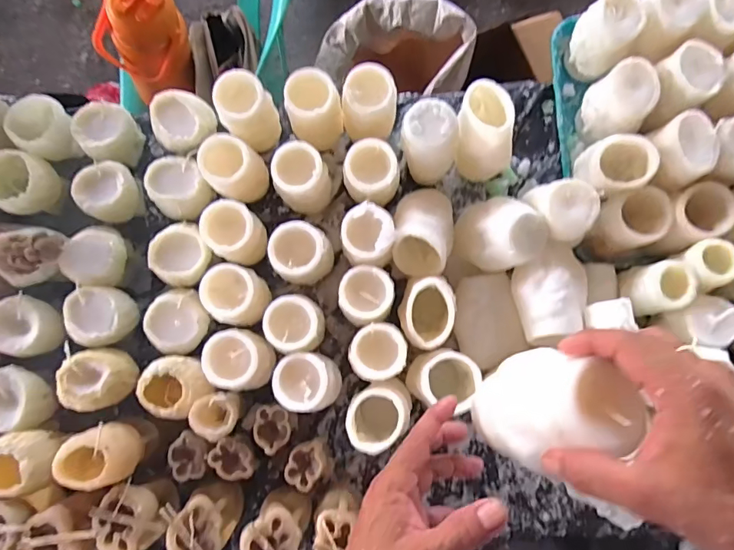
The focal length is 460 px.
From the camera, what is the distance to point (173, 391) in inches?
20.75

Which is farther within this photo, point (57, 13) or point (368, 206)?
point (57, 13)

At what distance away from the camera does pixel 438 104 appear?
1.701 ft

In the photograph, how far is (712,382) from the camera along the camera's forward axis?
0.24 metres

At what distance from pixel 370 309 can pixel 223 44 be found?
28.75 inches

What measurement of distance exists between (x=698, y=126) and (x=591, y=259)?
0.18 meters

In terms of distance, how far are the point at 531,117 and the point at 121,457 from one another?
653 millimetres

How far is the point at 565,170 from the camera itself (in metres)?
0.60

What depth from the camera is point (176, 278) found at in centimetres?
54.8

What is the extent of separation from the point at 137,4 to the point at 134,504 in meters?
0.73

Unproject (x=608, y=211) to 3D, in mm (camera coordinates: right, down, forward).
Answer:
(281, -74, 535)

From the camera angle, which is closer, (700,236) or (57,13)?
(700,236)

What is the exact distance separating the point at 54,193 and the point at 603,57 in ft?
2.33

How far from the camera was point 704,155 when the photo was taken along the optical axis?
50.5cm

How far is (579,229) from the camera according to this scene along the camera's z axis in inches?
20.13

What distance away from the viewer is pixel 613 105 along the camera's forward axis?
1.765 feet

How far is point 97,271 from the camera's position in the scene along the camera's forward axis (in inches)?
21.07

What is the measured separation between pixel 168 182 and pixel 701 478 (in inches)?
22.25

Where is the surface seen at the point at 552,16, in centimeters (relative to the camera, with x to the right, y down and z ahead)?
(45.3, -63.1, 112.3)

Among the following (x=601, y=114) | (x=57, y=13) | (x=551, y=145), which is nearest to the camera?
(x=601, y=114)

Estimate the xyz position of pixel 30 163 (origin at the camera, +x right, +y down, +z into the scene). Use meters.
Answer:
(-0.409, -0.136, 0.558)

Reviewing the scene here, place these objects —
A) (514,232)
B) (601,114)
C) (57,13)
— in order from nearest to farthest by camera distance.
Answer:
(514,232)
(601,114)
(57,13)

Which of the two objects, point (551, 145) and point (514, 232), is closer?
point (514, 232)
